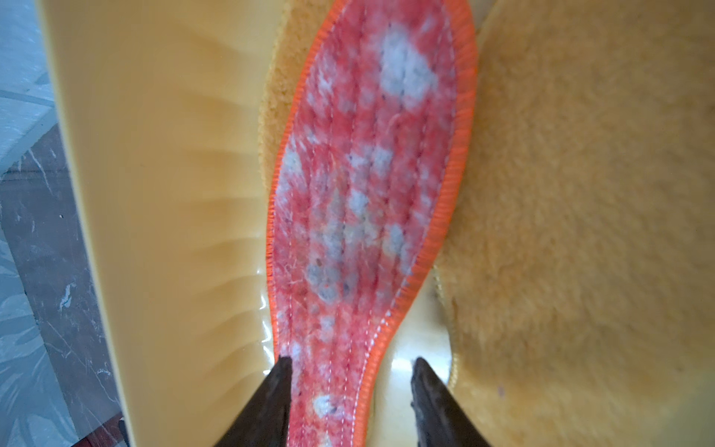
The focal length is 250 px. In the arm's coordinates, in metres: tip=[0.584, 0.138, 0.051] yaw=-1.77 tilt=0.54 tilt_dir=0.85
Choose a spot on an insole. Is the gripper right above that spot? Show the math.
Insole: pixel (373, 152)
Going straight down, the gripper lands at: (363, 349)
Gap right in the picture ≈ 0.003 m
Gap up in the picture ≈ 0.074 m
Picture right, in the arm's axes = (cos(yaw), sin(yaw)) = (cos(-1.77), sin(-1.77)) = (-0.198, -0.980)
Picture up, in the arm's axes = (-sin(yaw), cos(yaw)) = (0.980, -0.198)
Move = gap right × picture right + gap up × picture up = 0.003 × (-0.198, -0.980) + 0.074 × (0.980, -0.198) = (0.072, -0.018) m
Goal = tip + move = (0.584, 0.138) + (0.072, -0.018) = (0.656, 0.120) m
Distance to move = √(0.072² + (-0.018)²) = 0.074 m
Lined up (within 0.02 m)? 0.074 ≥ 0.02, so no
